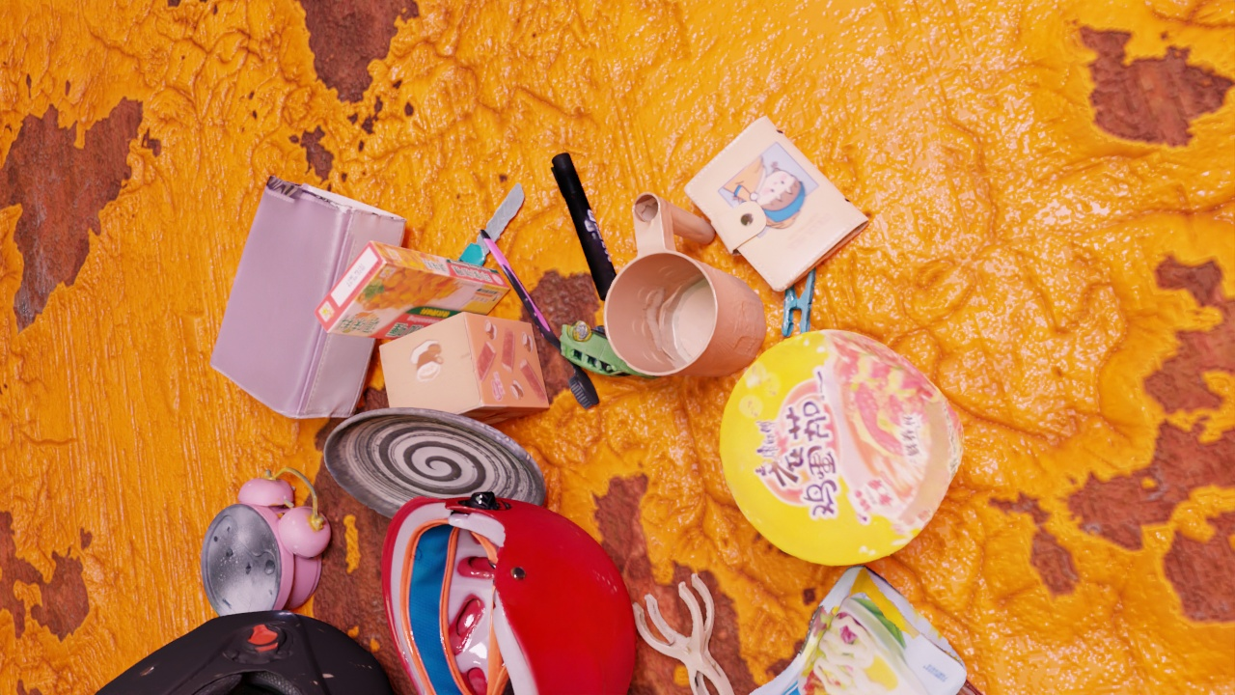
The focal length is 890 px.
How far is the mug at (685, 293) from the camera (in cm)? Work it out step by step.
Endpoints: (650, 193), (650, 376)
Actual span ~ 13.1 cm
Span in the image = 376 - 193 = 183 px
Depth = focal length * actual span / span in the image = 890 * 13.1 / 183 = 63.7 cm
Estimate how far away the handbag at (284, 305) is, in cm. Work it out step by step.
Endpoints: (340, 195), (274, 411)
Actual span ~ 21.0 cm
Span in the image = sqrt((340 - 274)**2 + (411 - 195)**2) = 226 px
Depth = focal length * actual span / span in the image = 890 * 21.0 / 226 = 82.7 cm
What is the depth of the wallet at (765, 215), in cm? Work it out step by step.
Endpoints: (719, 151), (826, 259)
Actual span ~ 11.0 cm
Span in the image = sqrt((826 - 719)**2 + (259 - 151)**2) = 152 px
Depth = focal length * actual span / span in the image = 890 * 11.0 / 152 = 64.4 cm
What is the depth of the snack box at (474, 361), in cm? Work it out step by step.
Endpoints: (382, 368), (541, 368)
Actual span ~ 13.1 cm
Span in the image = 541 - 382 = 159 px
Depth = focal length * actual span / span in the image = 890 * 13.1 / 159 = 73.3 cm
